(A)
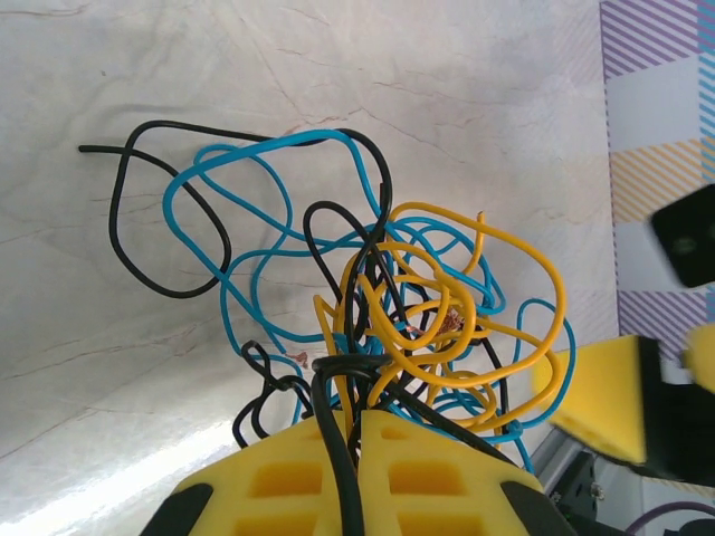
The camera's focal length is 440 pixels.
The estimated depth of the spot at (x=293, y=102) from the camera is 16.9 cm.
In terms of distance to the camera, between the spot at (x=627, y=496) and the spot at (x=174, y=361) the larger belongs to the spot at (x=627, y=496).
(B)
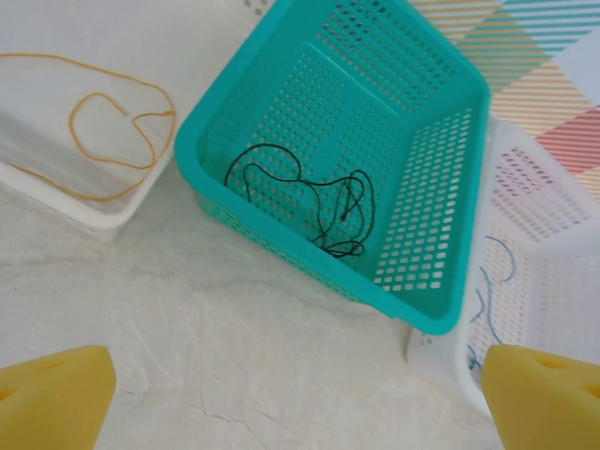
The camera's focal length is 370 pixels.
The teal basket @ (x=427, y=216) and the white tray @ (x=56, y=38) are 38.6 cm apart.
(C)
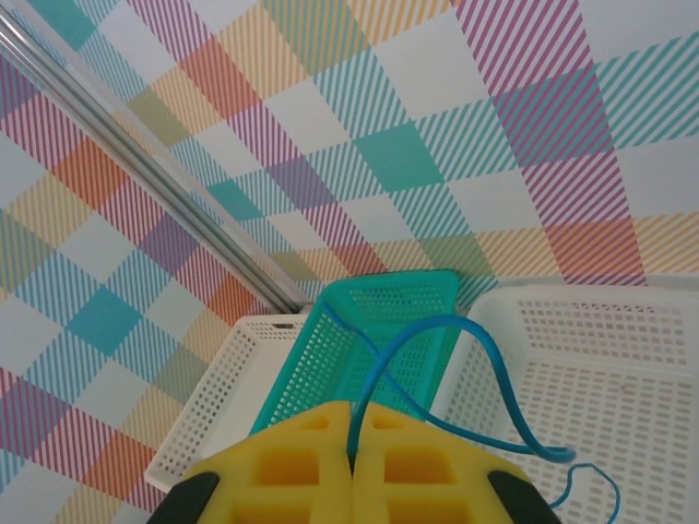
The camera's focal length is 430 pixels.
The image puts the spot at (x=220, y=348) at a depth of 87.1 cm.
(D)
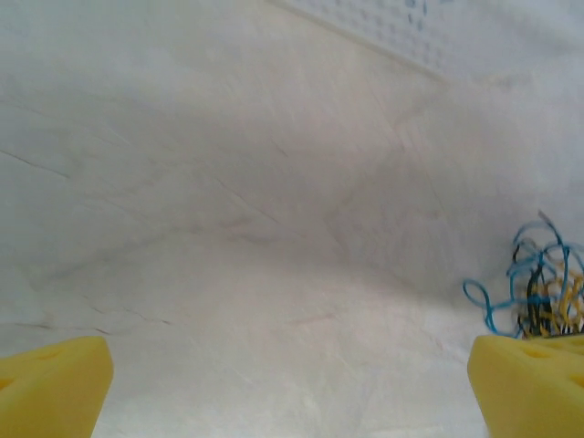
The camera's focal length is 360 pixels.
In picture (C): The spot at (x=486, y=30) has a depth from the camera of 35.8 cm.
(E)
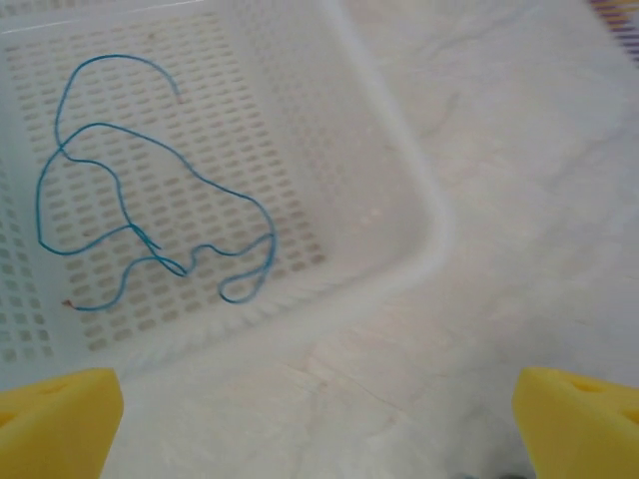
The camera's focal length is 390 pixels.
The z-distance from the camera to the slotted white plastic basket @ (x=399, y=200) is 22.7 cm.
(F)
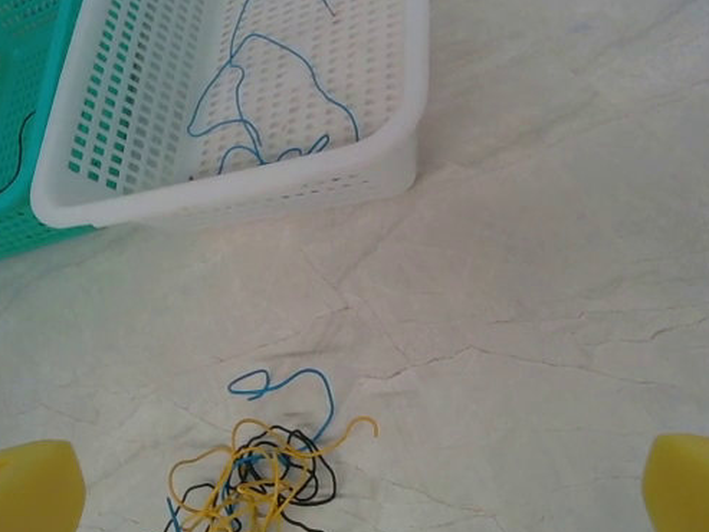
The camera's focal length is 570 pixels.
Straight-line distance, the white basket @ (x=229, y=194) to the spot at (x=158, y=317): 16.8 cm.
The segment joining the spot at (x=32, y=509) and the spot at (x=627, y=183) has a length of 31.6 cm.
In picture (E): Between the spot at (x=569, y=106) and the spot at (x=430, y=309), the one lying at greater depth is the spot at (x=569, y=106).
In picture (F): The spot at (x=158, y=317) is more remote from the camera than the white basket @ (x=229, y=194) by 12.8 cm.
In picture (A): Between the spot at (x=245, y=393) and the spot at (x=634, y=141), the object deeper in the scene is the spot at (x=634, y=141).
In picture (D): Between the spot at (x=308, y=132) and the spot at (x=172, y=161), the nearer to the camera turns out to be the spot at (x=172, y=161).
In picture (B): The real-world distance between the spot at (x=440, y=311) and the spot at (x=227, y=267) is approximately 18.6 cm.
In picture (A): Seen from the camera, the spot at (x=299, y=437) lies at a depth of 7.7 cm.
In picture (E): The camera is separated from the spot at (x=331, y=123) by 26.8 cm.
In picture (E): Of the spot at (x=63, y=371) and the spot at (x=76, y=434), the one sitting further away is the spot at (x=63, y=371).
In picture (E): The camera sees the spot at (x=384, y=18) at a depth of 39.9 cm.
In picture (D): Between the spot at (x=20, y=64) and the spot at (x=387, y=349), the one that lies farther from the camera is the spot at (x=387, y=349).
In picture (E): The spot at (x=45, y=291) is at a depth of 24.7 cm.
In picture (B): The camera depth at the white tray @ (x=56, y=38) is 31.7 cm.
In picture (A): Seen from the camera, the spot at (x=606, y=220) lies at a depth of 47.1 cm.
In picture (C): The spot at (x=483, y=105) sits 41.1 cm from the camera.
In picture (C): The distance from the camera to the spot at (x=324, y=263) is 78.2 cm.
